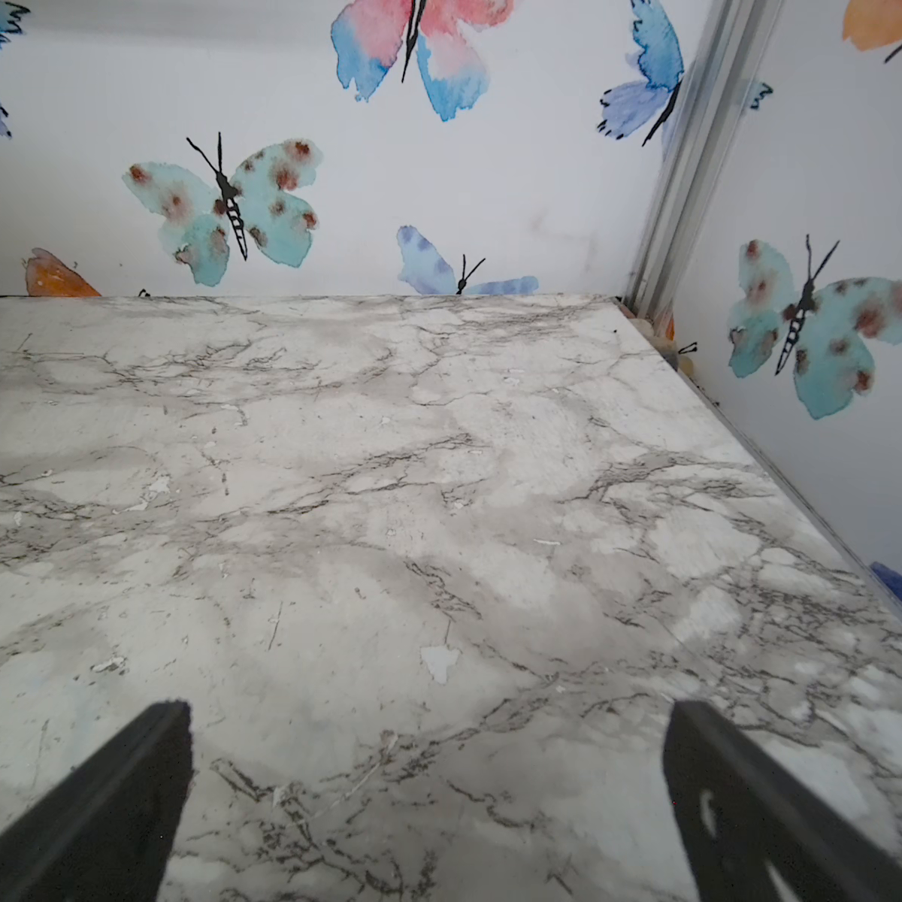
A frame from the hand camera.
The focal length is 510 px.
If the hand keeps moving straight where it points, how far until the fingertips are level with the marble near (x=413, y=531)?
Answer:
about 0.142 metres
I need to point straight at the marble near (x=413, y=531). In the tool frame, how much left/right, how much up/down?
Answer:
0.002 metres left, 0.056 metres down
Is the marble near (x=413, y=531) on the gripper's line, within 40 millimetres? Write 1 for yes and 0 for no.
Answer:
0
